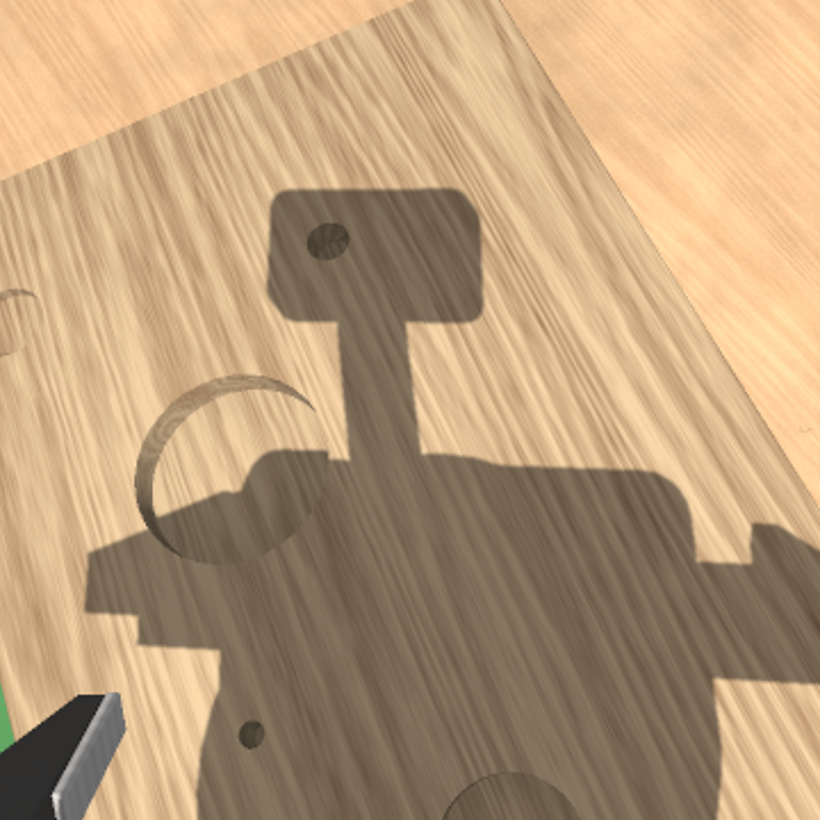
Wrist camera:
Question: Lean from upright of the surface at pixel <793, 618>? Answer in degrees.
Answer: roughly 90 deg

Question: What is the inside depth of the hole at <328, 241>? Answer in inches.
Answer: roughly 0.3 inches

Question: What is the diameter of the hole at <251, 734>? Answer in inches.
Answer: roughly 0.2 inches

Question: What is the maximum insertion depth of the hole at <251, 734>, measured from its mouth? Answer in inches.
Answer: roughly 0.4 inches

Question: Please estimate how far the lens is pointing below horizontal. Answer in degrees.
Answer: roughly 66 deg

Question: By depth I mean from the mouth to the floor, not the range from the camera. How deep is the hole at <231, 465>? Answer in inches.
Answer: roughly 0.3 inches

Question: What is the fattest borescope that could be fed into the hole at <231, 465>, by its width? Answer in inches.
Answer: roughly 1.7 inches

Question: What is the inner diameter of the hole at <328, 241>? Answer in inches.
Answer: roughly 0.4 inches

